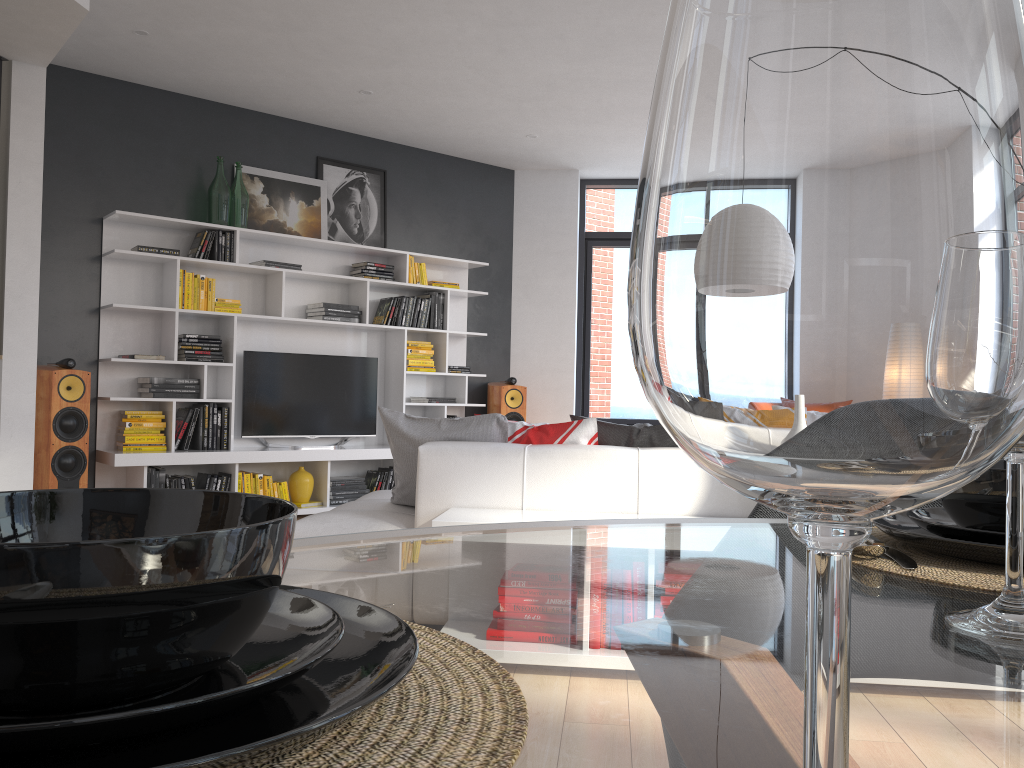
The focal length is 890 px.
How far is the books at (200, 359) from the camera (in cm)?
615.1
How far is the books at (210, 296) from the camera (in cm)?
619.1
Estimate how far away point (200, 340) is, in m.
6.163
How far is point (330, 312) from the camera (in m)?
6.763
